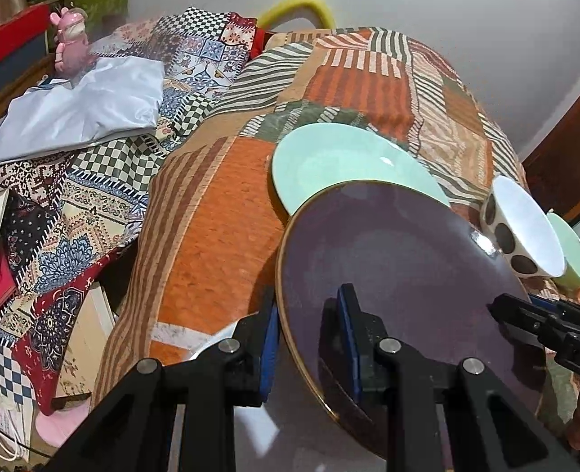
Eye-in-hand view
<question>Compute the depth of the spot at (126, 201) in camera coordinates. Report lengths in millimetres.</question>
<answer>Its depth is about 377 mm.</answer>
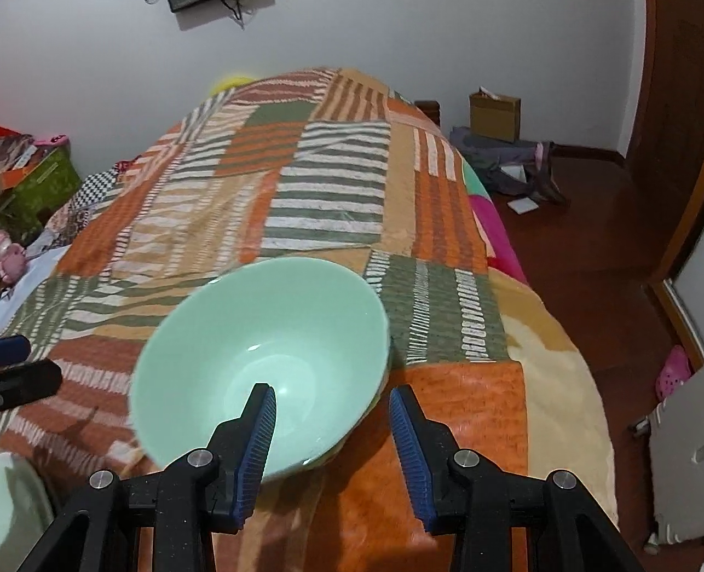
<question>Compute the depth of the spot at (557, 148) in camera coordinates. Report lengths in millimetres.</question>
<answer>Its depth is about 1548 mm.</answer>
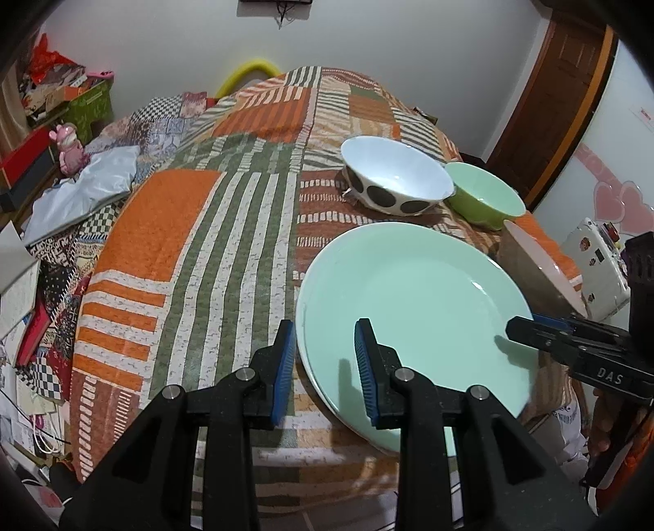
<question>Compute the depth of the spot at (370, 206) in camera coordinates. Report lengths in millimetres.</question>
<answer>Its depth is about 271 mm.</answer>
